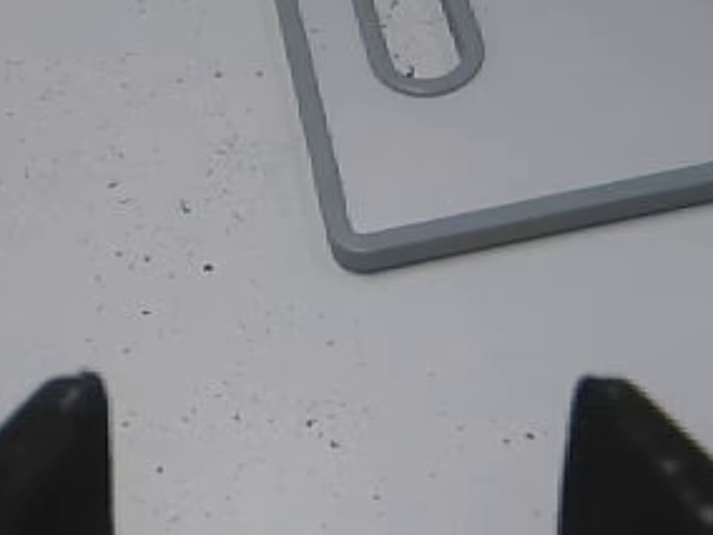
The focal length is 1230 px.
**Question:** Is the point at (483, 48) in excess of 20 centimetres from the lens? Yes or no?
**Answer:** yes

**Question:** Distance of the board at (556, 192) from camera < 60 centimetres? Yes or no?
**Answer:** yes

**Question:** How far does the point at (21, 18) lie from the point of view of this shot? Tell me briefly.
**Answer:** The camera is separated from the point at (21, 18) by 44.7 centimetres.

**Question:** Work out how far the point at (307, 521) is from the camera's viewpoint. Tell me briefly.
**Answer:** Along the camera's viewing axis, the point at (307, 521) is 34.4 centimetres out.

